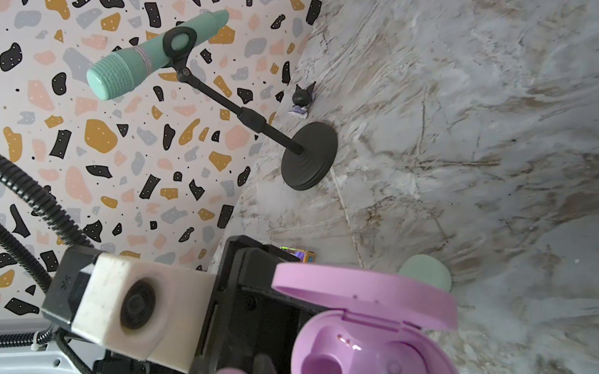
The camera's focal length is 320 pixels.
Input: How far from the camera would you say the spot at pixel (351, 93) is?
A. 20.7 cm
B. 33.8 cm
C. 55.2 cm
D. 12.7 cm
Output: C. 55.2 cm
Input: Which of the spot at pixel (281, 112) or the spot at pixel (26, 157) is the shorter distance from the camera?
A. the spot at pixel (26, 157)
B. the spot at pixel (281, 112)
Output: A. the spot at pixel (26, 157)
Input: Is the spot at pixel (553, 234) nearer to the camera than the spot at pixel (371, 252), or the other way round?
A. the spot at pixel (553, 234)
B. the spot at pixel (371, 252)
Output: A. the spot at pixel (553, 234)
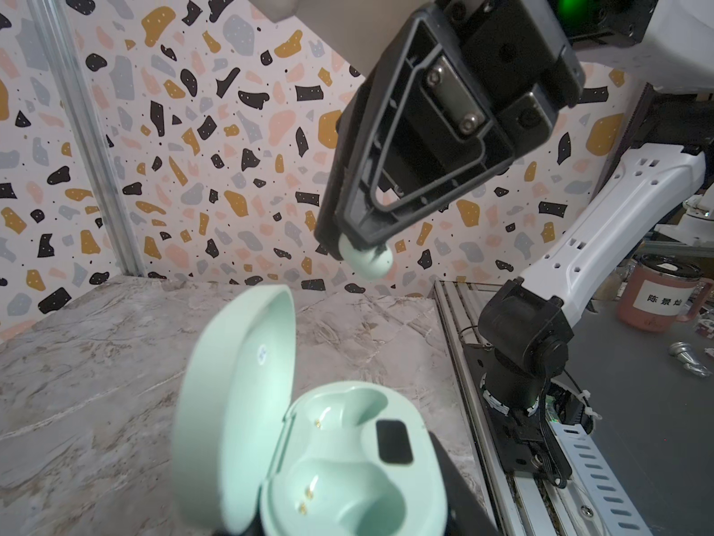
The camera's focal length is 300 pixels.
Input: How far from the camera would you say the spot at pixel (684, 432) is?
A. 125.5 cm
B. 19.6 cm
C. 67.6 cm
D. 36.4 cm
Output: D. 36.4 cm
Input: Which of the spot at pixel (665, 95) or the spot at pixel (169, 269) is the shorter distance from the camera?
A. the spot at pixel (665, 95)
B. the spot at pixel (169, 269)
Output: A. the spot at pixel (665, 95)
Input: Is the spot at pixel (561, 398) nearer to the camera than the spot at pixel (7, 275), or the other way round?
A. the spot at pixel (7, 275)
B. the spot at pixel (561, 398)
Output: B. the spot at pixel (561, 398)
